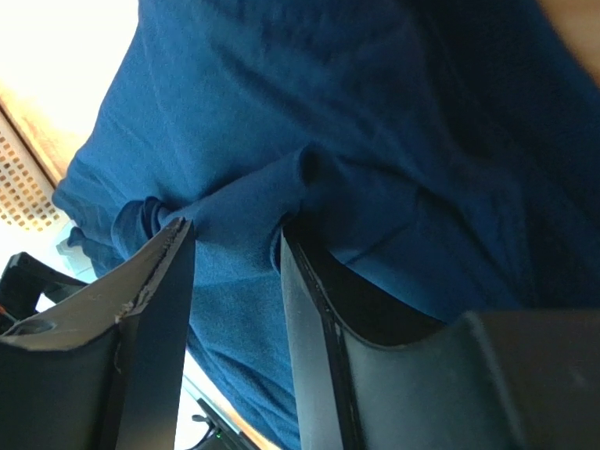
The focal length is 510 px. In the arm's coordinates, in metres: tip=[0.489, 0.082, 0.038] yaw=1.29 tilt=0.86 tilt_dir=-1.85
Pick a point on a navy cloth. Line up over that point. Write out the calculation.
Navy cloth: pixel (353, 92)
Spot straight below the gripper: (234, 224)
Offset right in the picture ≈ 0.020 m
Offset up in the picture ≈ 0.056 m
Picture right, in the arm's axes = (cos(yaw), sin(yaw)) = (cos(1.29), sin(1.29)) = (0.277, 0.961)
Picture up, in the arm's axes = (-sin(yaw), cos(yaw)) = (-0.961, 0.277)
Move = offset right * picture right + offset up * picture up = 0.020 * (0.277, 0.961) + 0.056 * (-0.961, 0.277) = (-0.048, 0.035) m
Goal = tip + move = (0.489, 0.082) + (-0.048, 0.035) = (0.441, 0.117) m
Distance to move = sqrt((-0.048)^2 + 0.035^2) = 0.059 m
Lined up to begin with (within 0.02 m)? 0.059 >= 0.02, so no
